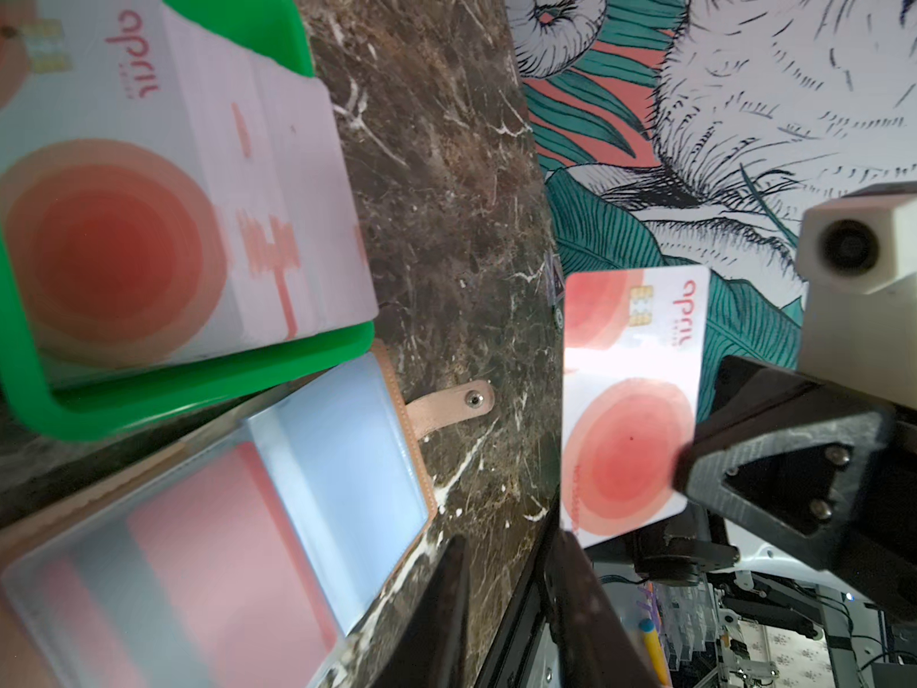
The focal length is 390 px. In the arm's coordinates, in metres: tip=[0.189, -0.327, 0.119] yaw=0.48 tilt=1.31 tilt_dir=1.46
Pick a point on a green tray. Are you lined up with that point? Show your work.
Green tray: pixel (90, 411)
Where the gripper would land if lowered vertically: (256, 550)
Error right in the image ≈ -0.064 m
Error up in the image ≈ 0.025 m
Image right, in the arm's axes = (cos(yaw), sin(yaw)) = (cos(0.48), sin(0.48)) = (0.887, 0.462)
Image up, in the arm's axes = (-sin(yaw), cos(yaw)) = (-0.462, 0.887)
Move = error right × image right + error up × image up = -0.064 × (0.887, 0.462) + 0.025 × (-0.462, 0.887) = (-0.068, -0.007) m
Goal = tip + move = (0.189, -0.327) + (-0.068, -0.007) = (0.121, -0.334) m
Distance to move = √((-0.068)² + (-0.007)²) = 0.068 m
Lined up (within 0.02 m)? 0.068 ≥ 0.02, so no
